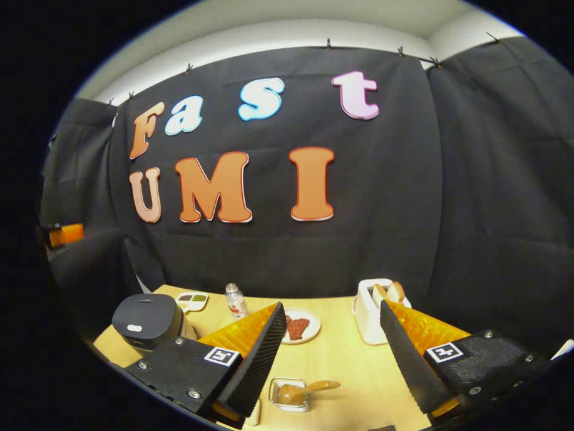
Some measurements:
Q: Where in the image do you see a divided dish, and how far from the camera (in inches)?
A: 191,301, 31.1 inches
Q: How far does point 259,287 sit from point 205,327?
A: 13.6 inches
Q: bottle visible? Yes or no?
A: yes
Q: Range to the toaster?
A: 15.8 inches
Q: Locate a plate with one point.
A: 314,327
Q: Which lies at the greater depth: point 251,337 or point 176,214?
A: point 176,214
